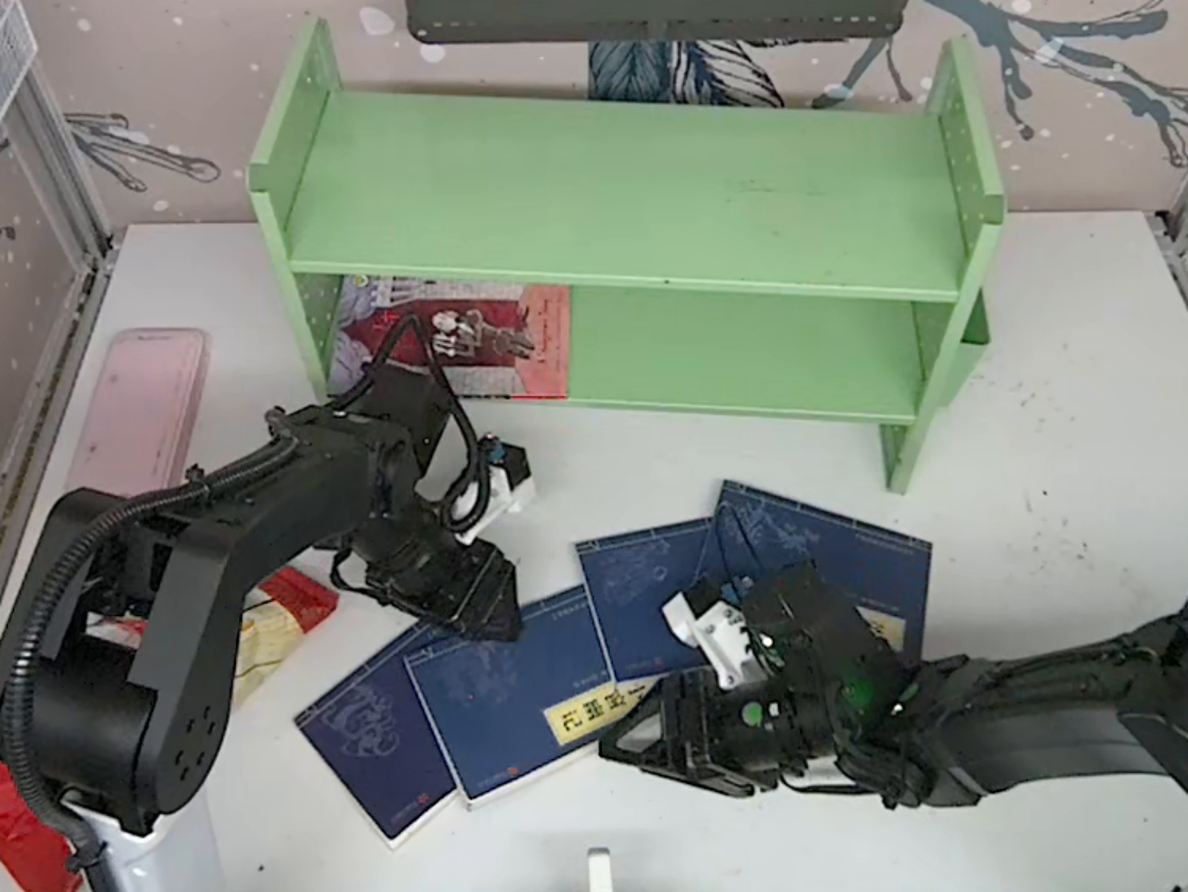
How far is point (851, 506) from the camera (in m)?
1.025
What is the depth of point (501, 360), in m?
0.952
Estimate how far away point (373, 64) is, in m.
1.107
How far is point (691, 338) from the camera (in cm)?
97.6
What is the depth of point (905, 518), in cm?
100.1
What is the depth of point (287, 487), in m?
0.615
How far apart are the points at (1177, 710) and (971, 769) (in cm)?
17.6
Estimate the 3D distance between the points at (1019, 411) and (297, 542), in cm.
72.7
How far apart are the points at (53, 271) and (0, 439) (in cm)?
20.5
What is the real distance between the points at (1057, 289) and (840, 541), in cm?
40.1
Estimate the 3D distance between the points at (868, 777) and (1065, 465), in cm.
47.3
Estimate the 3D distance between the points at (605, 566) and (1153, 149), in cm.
73.6
